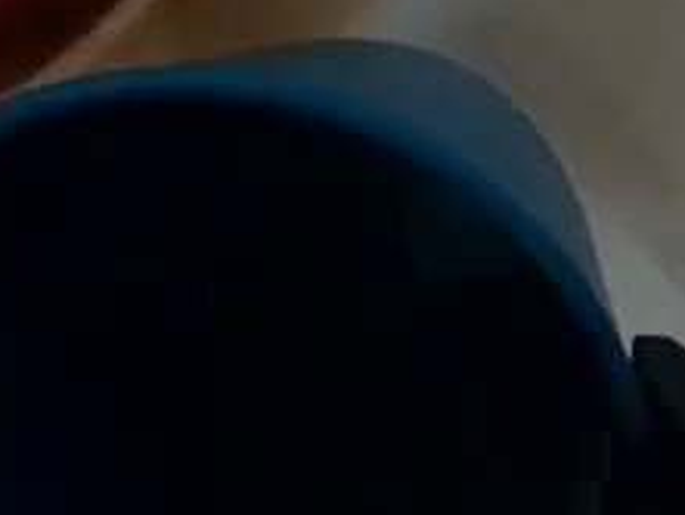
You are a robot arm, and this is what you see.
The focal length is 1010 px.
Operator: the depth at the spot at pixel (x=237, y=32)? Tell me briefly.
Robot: From the lens, the spot at pixel (x=237, y=32) is about 201 millimeters away.
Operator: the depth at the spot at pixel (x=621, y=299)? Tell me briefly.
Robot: From the lens, the spot at pixel (x=621, y=299) is about 193 millimeters away.
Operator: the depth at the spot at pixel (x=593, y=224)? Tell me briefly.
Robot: From the lens, the spot at pixel (x=593, y=224) is about 191 millimeters away.
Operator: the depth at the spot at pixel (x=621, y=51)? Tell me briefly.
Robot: From the lens, the spot at pixel (x=621, y=51) is about 181 millimeters away.
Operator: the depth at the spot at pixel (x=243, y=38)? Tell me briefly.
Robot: From the lens, the spot at pixel (x=243, y=38) is about 201 millimeters away.
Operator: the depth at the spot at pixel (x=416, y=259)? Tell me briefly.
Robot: From the lens, the spot at pixel (x=416, y=259) is about 155 millimeters away.
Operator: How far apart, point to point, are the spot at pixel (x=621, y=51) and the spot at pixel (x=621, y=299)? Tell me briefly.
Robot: Between the spot at pixel (x=621, y=51) and the spot at pixel (x=621, y=299), the distance is 48 millimeters.
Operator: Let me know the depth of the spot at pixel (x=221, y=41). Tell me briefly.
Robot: The spot at pixel (x=221, y=41) is at a depth of 203 millimeters.
